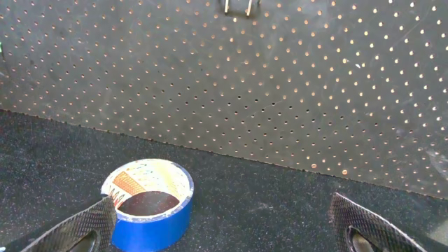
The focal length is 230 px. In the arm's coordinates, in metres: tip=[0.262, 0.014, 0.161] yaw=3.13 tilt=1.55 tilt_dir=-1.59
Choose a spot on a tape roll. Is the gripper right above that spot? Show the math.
Tape roll: pixel (149, 196)
Spot straight below the gripper: below the picture
Gap right in the picture ≈ -0.071 m
Gap up in the picture ≈ 0.136 m
Picture right, in the arm's axes = (cos(yaw), sin(yaw)) = (cos(3.13), sin(3.13)) = (-1.000, 0.012)
Picture up, in the arm's axes = (-sin(yaw), cos(yaw)) = (-0.012, -1.000)
Move = gap right · picture right + gap up · picture up = -0.071 · (-1.000, 0.012) + 0.136 · (-0.012, -1.000) = (0.069, -0.137) m
Target = tip + move = (0.262, 0.014) + (0.069, -0.137) = (0.331, -0.123) m
Distance to move = √(0.069² + (-0.137)²) = 0.153 m
Lined up (within 0.02 m)? 0.153 ≥ 0.02, so no
